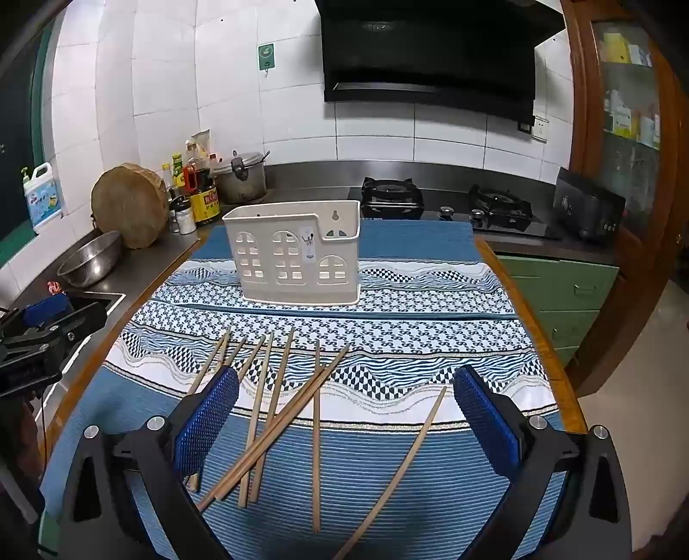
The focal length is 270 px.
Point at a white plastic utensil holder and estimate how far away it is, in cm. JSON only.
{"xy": [295, 253], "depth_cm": 35.7}
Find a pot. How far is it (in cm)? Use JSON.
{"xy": [240, 179], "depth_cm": 81.1}
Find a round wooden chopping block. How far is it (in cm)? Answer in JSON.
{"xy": [128, 197], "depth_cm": 59.8}
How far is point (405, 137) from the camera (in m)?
0.957
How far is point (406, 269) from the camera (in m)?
0.482
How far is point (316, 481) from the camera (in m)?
0.198
